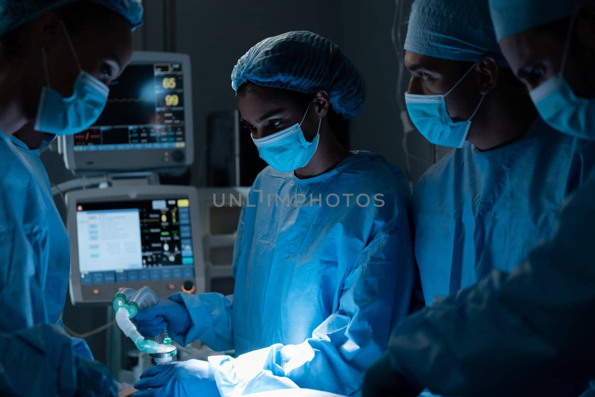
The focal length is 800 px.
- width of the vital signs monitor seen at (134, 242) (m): 0.3
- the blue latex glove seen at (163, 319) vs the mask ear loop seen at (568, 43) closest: mask ear loop
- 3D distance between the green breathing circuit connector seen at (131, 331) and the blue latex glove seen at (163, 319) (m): 0.2
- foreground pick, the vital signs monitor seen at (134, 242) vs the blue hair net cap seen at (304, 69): blue hair net cap
